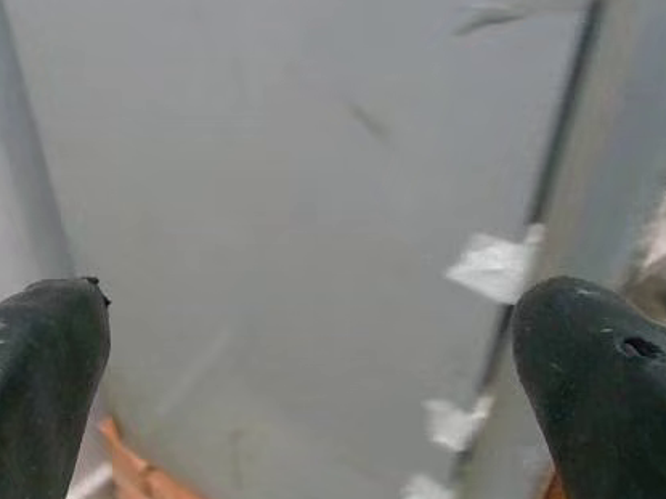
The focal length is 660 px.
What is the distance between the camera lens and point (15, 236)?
0.625 meters

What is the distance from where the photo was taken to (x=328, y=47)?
323 millimetres

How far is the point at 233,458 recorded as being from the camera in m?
0.618

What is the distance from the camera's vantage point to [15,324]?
0.074 metres

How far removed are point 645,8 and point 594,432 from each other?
0.223 metres

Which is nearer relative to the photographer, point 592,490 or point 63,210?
point 592,490

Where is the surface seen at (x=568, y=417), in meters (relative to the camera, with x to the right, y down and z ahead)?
(0.031, 0.023, 0.089)

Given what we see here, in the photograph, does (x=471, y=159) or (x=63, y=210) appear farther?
(x=63, y=210)

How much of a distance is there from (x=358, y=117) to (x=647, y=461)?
0.899ft

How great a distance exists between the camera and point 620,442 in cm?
7.8

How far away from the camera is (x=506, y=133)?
290 mm

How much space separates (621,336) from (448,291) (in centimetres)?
27.2

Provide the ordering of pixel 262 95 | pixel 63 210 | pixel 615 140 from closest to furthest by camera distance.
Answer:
pixel 615 140 < pixel 262 95 < pixel 63 210

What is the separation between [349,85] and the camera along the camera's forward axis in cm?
32.6

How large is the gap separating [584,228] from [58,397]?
277mm

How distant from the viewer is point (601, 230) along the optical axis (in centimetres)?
31.0

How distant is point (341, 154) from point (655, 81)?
0.483ft

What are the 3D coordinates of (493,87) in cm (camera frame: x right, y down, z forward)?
(6.6, -6.7, 28.3)

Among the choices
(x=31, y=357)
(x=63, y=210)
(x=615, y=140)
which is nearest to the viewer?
(x=31, y=357)

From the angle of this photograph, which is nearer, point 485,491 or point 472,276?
point 472,276

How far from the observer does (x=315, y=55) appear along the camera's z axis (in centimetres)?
33.0

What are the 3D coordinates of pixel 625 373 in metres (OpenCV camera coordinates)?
(0.033, 0.014, 0.078)

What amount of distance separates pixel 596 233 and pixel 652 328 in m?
0.241
